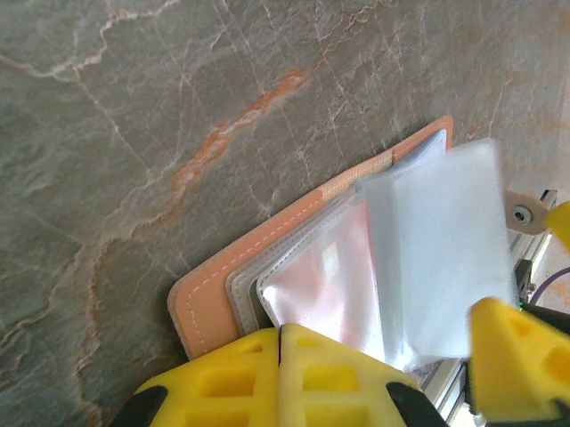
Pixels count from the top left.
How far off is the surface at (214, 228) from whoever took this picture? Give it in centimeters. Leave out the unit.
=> 8.8
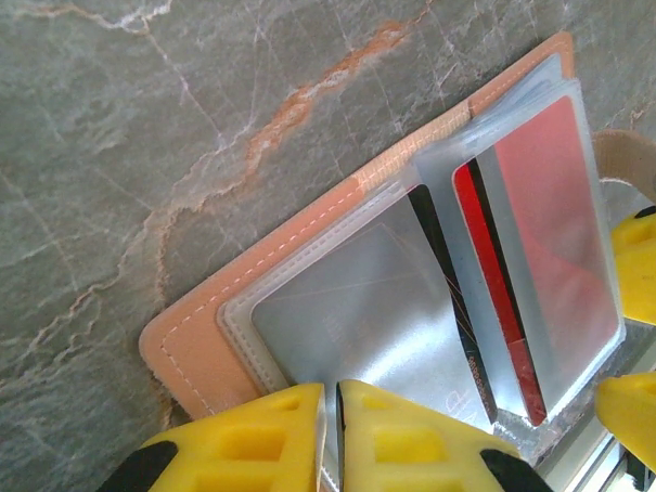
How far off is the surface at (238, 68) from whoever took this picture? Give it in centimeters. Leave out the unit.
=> 8.1
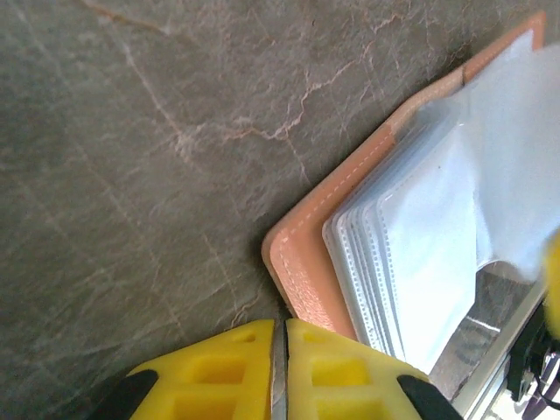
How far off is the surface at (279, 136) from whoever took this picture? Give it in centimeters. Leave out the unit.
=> 8.4
